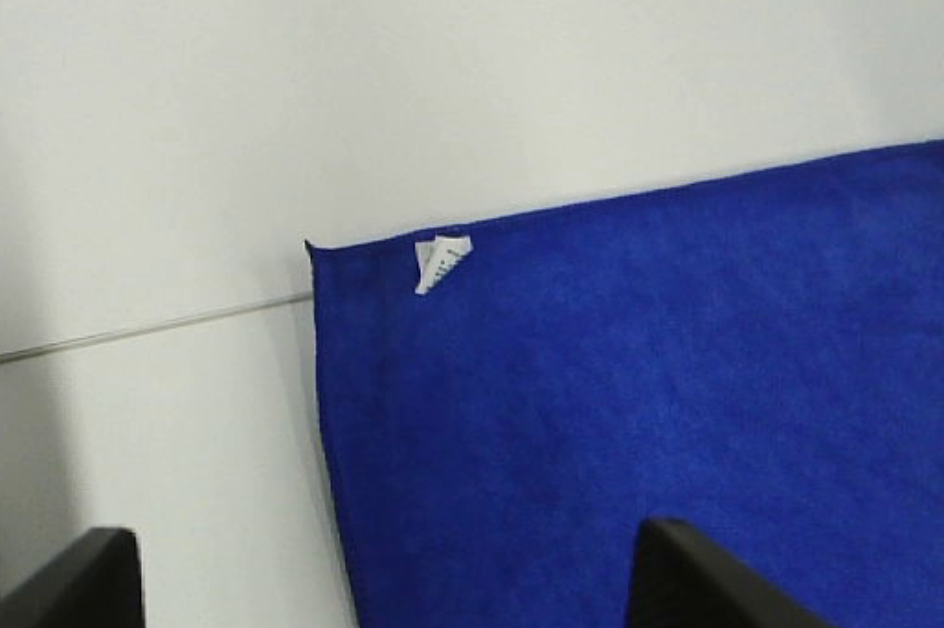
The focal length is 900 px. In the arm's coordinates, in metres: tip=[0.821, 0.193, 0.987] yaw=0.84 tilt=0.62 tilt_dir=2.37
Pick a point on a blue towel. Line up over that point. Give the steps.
Blue towel: at (735, 355)
Going straight down, the gripper lands at: (347, 587)
Offset right in the picture ≈ 0.168 m
Offset up in the picture ≈ 0.101 m
Picture right, in the arm's axes = (cos(yaw), sin(yaw)) = (cos(0.84), sin(0.84)) = (0.667, 0.745)
Picture up, in the arm's axes = (-sin(yaw), cos(yaw)) = (-0.745, 0.667)
Move = offset right · picture right + offset up · picture up = 0.168 · (0.667, 0.745) + 0.101 · (-0.745, 0.667) = (0.037, 0.193) m
Target = tip + move = (0.821, 0.193) + (0.037, 0.193) = (0.858, 0.386) m
Distance to move = √(0.037² + 0.193²) = 0.197 m
Already lined up (within 0.02 m)? 0.197 ≥ 0.02, so no
